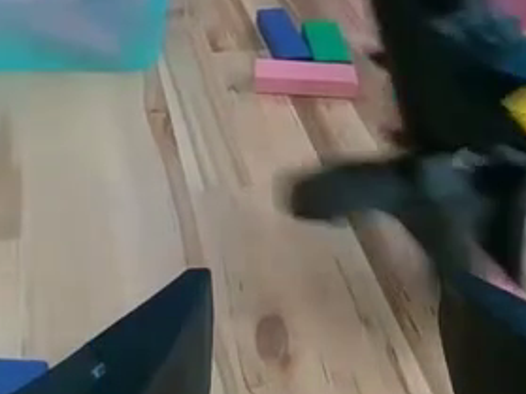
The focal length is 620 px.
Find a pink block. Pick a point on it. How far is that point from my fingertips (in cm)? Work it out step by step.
Where the fingertips would meet: at (344, 293), depth ≈ 10.9 cm
Pink block: at (298, 78), depth ≈ 44.2 cm
Ahead = object depth - fingertip depth = 44.2 - 10.9 = 33.3 cm
Right of the fingertips ≈ 0.0 cm
Down from the fingertips ≈ -9.8 cm
Straight-line distance = sqrt(ahead^2 + right^2 + down^2) = sqrt(33.3^2 + 0.0^2 + (-9.8)^2) = 34.7 cm
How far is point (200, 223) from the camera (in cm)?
34.9
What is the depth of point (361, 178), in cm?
25.9
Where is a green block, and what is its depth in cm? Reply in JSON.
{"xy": [323, 36], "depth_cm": 49.0}
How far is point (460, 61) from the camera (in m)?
0.261
